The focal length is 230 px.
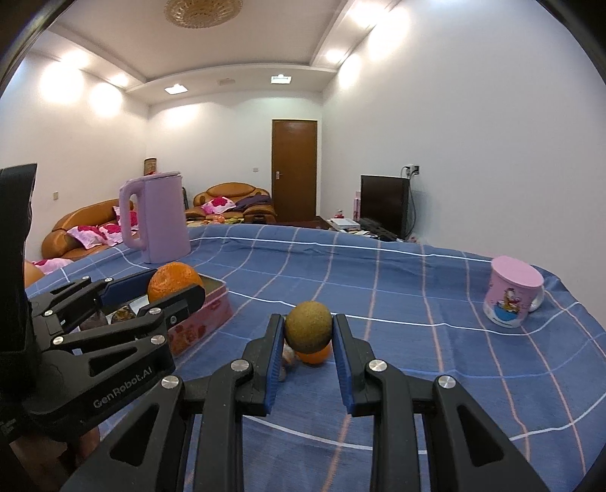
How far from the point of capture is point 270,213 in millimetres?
3409

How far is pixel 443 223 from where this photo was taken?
128.2 cm

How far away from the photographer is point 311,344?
10.9cm

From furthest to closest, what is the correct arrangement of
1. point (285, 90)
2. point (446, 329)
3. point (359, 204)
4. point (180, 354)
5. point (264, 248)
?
point (285, 90), point (359, 204), point (264, 248), point (446, 329), point (180, 354)

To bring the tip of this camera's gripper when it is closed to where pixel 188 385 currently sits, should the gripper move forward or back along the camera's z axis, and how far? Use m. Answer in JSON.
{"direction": "back", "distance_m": 0.062}

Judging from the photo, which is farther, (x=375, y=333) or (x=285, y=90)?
(x=285, y=90)

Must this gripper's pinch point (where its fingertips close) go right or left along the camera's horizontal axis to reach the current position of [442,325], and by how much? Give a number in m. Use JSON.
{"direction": "right", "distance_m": 0.182}

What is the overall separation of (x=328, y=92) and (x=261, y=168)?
1927 millimetres

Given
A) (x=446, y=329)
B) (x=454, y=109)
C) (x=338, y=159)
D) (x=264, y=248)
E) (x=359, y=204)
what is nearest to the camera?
(x=446, y=329)

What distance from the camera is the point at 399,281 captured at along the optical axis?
388 mm

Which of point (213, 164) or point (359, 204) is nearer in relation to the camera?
point (359, 204)

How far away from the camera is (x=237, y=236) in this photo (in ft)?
1.754

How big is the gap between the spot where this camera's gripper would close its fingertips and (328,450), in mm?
107

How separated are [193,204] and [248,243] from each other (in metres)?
3.942

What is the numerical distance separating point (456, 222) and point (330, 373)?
1326 mm

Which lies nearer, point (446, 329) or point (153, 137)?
point (446, 329)

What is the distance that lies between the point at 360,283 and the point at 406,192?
52.31 inches

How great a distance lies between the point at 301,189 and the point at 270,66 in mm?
2430

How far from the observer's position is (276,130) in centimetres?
391.3

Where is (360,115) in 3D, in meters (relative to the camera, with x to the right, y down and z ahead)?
(0.636, -1.705, 2.306)

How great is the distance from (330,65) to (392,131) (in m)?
2.128

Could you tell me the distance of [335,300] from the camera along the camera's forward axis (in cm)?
34.9

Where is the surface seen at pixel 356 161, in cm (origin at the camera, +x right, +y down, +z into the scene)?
(61.7, -120.2, 259.0)

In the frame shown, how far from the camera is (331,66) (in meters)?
2.689

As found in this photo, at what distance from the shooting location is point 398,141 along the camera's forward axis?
164.9 centimetres

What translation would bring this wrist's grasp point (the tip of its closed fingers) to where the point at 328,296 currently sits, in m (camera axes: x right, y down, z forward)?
(0.035, 0.020, 0.230)

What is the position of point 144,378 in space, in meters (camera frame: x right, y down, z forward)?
(-0.069, 0.050, 0.072)
